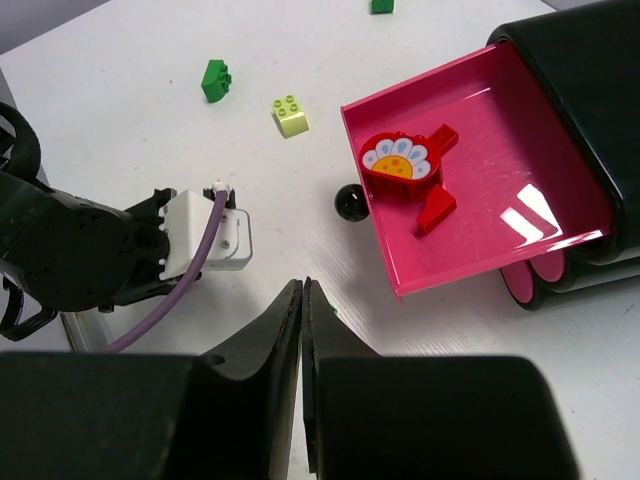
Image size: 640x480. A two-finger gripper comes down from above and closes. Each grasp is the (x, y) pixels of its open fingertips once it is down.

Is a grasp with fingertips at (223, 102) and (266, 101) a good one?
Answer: No

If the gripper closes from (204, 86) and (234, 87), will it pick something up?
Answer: Yes

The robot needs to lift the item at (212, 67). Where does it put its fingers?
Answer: [[207, 108], [230, 66]]

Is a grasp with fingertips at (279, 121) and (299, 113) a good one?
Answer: No

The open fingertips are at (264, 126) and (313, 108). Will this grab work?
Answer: Yes

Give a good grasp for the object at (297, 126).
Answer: [[270, 126], [309, 110]]

